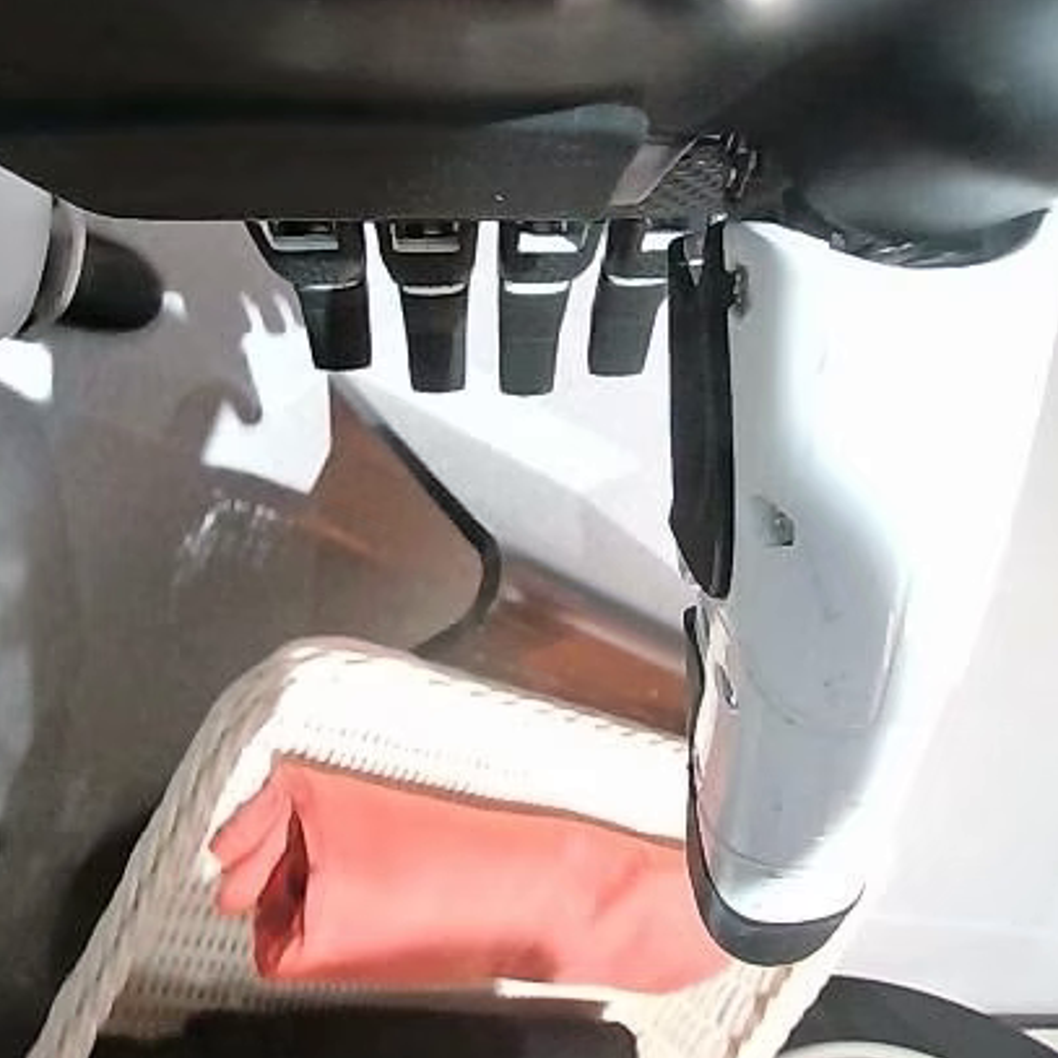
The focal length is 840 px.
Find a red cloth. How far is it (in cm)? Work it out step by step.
Location: (380, 885)
Endpoints: (465, 984), (473, 802)
Apparent span = sqrt((473 - 465)^2 + (984 - 802)^2) = 182 px
Actual span ≈ 6.5 cm
Depth = focal length * actual span / apparent span = 840 * 6.5 / 182 = 30.0 cm
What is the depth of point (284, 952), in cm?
28.0
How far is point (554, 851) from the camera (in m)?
0.330
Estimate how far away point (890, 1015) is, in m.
0.514
